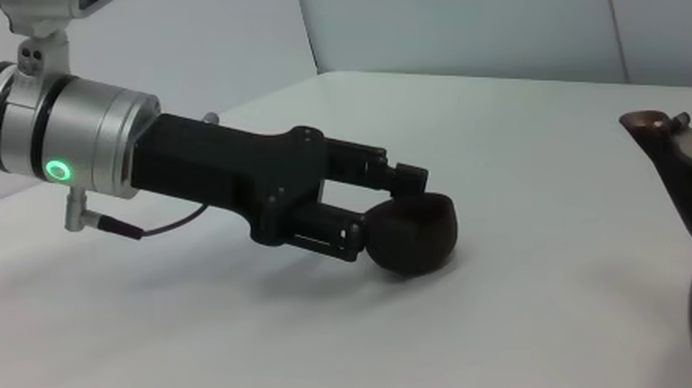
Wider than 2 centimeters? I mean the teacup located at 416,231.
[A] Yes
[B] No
A
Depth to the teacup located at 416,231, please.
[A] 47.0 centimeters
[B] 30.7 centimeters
A
